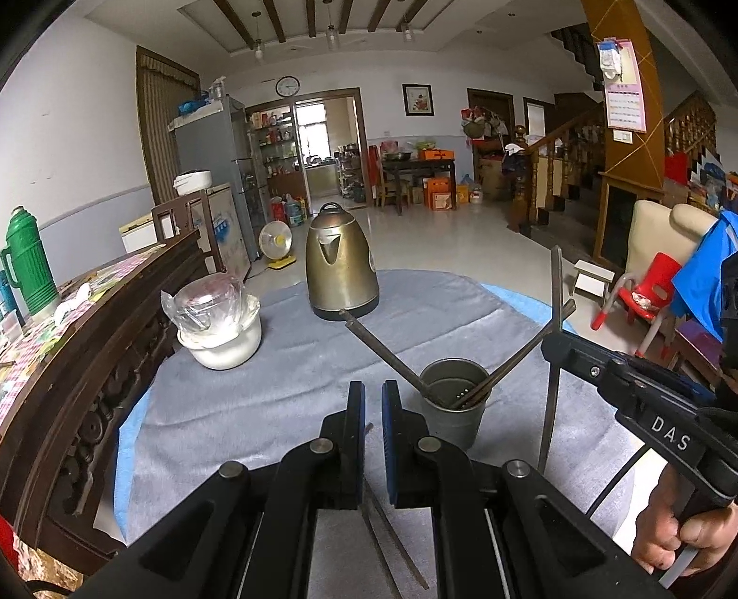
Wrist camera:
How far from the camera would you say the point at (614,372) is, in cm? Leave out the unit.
9.9
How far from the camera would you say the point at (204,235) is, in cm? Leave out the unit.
142.7
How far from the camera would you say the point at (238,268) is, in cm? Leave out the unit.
230.4
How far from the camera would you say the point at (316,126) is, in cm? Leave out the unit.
409.7
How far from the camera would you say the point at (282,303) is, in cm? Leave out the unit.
71.1
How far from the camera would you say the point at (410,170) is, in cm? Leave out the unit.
404.9
